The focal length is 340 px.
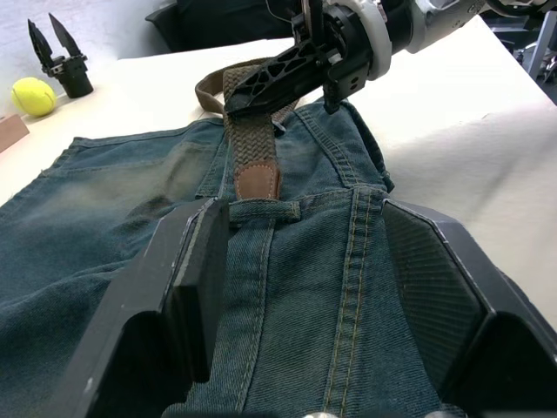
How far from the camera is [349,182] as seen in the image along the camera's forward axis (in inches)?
9.62

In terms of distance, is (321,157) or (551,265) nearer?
(551,265)

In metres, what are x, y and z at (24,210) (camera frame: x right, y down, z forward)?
(-0.252, 0.003, 0.336)

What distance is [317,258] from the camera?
8.09 inches

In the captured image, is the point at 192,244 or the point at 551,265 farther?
the point at 551,265

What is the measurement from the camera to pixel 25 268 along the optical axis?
26.1cm

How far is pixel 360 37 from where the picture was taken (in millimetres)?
226

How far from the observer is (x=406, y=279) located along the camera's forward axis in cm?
8.3

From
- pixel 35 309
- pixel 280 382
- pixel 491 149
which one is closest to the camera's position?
pixel 280 382

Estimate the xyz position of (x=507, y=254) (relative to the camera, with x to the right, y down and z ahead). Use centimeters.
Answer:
(13.6, 2.8, 19.8)

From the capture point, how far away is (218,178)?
0.310 meters

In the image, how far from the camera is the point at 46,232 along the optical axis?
290 mm

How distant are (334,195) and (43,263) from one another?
0.753ft

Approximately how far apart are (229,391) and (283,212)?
0.111 m

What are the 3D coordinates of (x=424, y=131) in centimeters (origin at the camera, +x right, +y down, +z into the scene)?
(13.9, -7.1, 32.0)

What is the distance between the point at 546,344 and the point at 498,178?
0.240 meters

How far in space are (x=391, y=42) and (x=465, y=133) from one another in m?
0.125

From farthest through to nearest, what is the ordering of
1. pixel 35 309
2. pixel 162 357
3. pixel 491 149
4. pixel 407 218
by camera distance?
1. pixel 491 149
2. pixel 35 309
3. pixel 407 218
4. pixel 162 357

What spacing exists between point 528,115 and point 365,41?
0.191 m

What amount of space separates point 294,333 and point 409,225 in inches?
4.62

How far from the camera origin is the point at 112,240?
0.269 m

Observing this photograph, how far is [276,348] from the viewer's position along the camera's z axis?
17.3 centimetres

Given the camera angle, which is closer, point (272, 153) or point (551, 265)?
point (551, 265)
